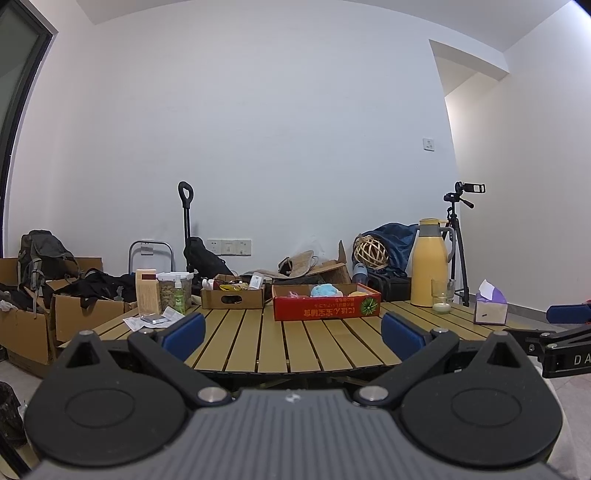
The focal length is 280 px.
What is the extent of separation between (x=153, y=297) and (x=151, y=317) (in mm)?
78

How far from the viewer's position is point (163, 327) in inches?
26.55

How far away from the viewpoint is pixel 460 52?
1707 millimetres

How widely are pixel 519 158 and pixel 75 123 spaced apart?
374.1 centimetres

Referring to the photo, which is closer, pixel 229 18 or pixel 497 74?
pixel 229 18

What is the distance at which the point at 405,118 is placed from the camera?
5.337ft

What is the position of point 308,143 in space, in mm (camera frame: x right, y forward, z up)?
(82, 1570, 613)

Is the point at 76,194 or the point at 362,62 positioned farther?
the point at 362,62

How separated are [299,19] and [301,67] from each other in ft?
1.644

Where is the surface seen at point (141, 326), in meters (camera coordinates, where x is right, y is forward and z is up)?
(-0.422, 0.654, -0.221)

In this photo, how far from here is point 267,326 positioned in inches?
28.91

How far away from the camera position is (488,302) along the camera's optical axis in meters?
0.606

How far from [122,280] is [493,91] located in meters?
3.594

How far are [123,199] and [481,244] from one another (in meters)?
3.227

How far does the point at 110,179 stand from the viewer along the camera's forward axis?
1.443 m

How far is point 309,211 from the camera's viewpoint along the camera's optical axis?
157.3 cm

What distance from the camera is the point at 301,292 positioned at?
101.2 centimetres

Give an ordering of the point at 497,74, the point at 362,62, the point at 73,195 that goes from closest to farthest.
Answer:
the point at 73,195
the point at 362,62
the point at 497,74

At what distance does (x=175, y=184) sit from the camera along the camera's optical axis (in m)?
1.497

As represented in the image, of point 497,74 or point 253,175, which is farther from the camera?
point 497,74

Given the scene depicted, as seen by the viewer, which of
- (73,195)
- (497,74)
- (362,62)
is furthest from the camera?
(497,74)

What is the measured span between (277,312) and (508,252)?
245.6 cm

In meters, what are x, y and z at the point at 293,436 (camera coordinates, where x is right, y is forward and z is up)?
(0.000, 0.046, -0.039)
